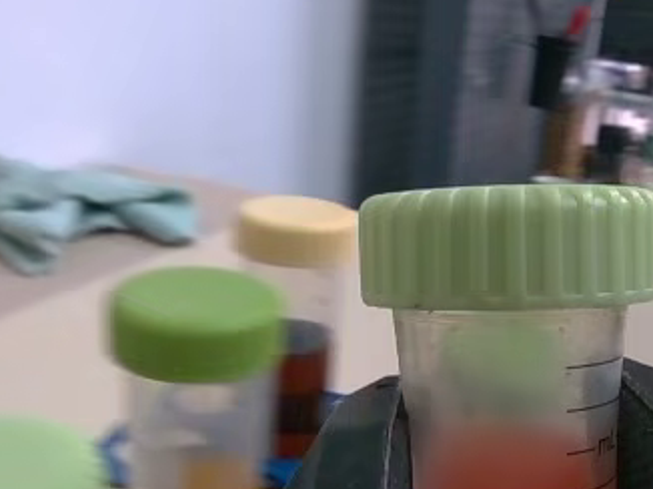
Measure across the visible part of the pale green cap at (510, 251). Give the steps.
Actual size ≈ 1.2 cm
Opposite edges: (510, 187), (510, 309)
Size in the image = 309 − 187 = 122 px
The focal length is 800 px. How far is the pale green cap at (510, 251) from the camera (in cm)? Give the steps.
Depth = focal length × actual size / size in the image = 800 × 1.2 / 122 = 7.9 cm
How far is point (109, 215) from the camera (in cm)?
58.1
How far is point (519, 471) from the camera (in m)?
0.084
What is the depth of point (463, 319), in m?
0.082
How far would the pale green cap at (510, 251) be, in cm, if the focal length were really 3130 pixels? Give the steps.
Depth = focal length × actual size / size in the image = 3130 × 1.2 / 122 = 30.8 cm
